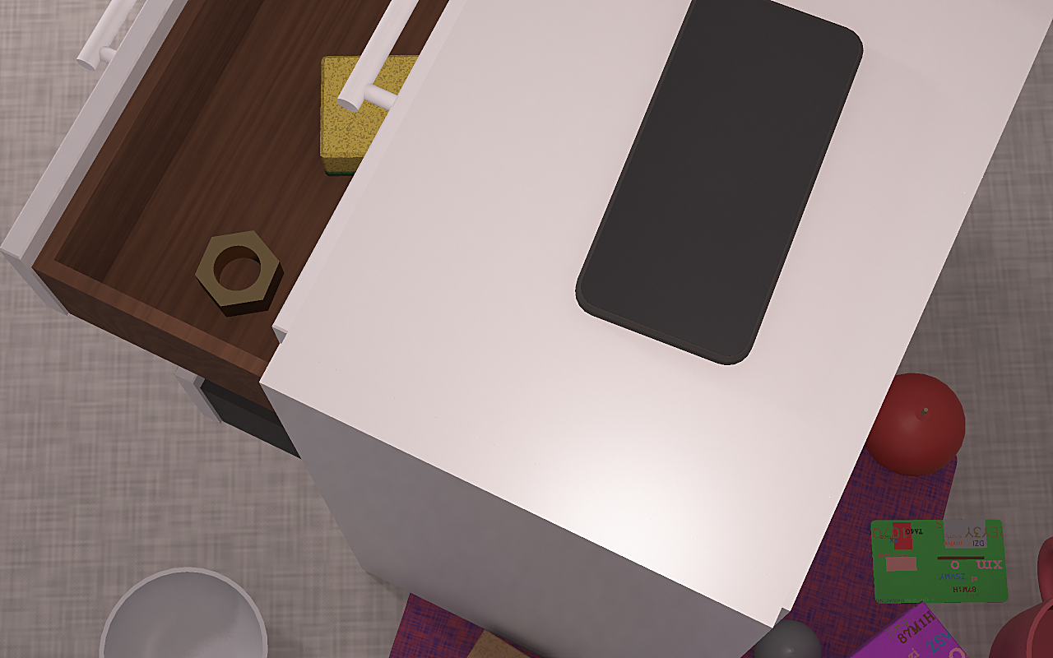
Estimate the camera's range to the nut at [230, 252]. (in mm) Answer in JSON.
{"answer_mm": 971}
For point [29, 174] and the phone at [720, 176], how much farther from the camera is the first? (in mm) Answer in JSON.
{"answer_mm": 529}
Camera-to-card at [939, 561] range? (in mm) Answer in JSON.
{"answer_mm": 1196}
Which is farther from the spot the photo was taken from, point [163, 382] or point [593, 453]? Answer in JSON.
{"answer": "point [163, 382]"}
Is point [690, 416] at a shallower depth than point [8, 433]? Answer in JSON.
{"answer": true}
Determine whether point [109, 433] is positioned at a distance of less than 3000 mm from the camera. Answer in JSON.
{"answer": true}
